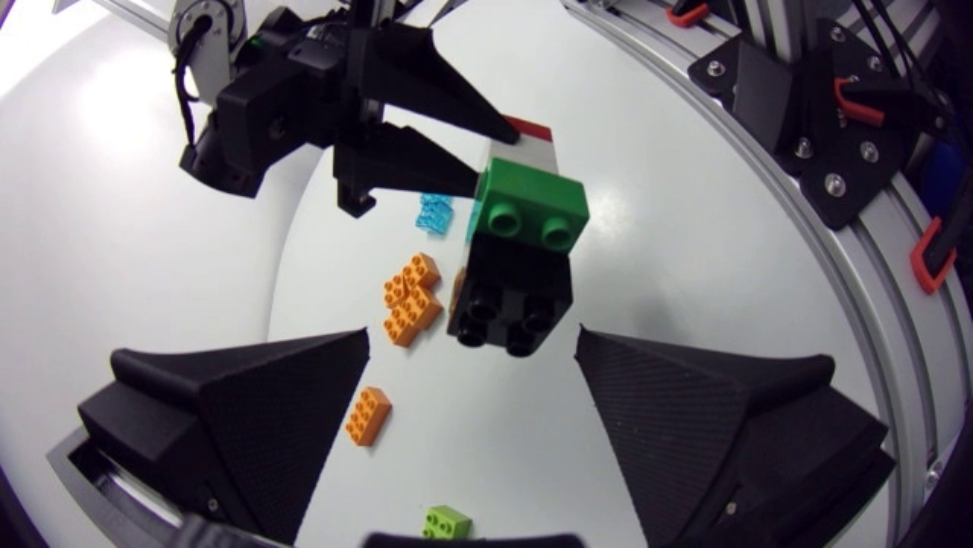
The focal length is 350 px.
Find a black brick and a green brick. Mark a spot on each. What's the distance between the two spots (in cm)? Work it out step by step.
Black brick: at (513, 299), depth: about 9.7 cm
Green brick: at (532, 206), depth: about 9.6 cm
Offset across the image: about 2.7 cm
Depth offset = 9.7 - 9.6 = 0.1 cm
Distance = sqrt(offset across the image^2 + depth offset^2) = sqrt(2.7^2 + 0.1^2) = 2.7 cm
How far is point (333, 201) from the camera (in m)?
0.689
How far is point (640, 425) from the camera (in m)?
0.066
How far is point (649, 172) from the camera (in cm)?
23.7
